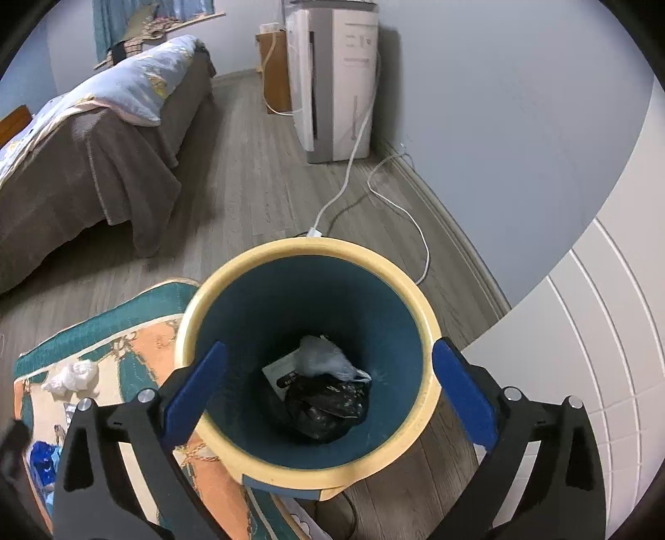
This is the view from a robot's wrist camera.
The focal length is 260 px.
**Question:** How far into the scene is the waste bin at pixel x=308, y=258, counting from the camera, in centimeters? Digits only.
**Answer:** 29.7

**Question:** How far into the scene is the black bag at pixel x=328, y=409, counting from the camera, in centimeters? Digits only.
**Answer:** 34.5

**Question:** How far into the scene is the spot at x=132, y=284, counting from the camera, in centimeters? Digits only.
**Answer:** 56.6

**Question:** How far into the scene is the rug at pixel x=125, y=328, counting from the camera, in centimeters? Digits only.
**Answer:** 24.3

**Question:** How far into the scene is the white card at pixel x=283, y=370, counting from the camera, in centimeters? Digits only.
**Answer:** 40.6

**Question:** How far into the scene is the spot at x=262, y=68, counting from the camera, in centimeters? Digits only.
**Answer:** 103.3

